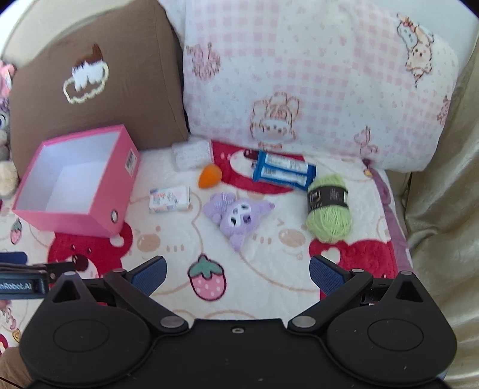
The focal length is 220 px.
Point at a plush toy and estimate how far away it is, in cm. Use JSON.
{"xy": [236, 217], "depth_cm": 37.5}
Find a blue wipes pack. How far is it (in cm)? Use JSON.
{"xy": [277, 169], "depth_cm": 44.1}
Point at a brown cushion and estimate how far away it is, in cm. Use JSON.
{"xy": [125, 54], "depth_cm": 31.9}
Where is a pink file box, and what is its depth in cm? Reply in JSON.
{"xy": [75, 188], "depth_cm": 45.8}
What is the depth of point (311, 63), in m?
0.326
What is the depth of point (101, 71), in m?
0.332
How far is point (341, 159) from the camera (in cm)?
47.6
